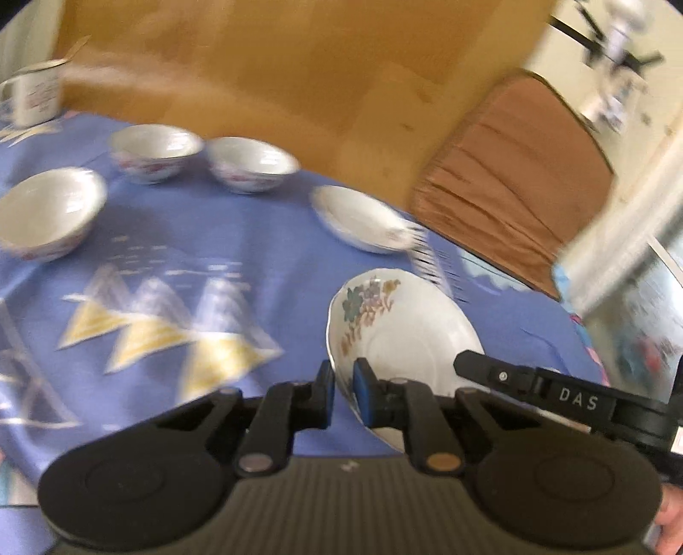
> For this photo, is the spot at pixel (209, 385) or the spot at pixel (437, 315) closer to the camera?
The spot at pixel (209, 385) is nearer the lens.
> Work out how far the blue tablecloth @ (179, 239) is from the camera's viewpoint. Write 'missing' for anything that's not in the picture.
The blue tablecloth @ (179, 239) sits about 21.7cm away.
> depth of the spot at pixel (295, 39)
That's 32.1cm.
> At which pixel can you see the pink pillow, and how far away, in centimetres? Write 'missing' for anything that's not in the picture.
missing
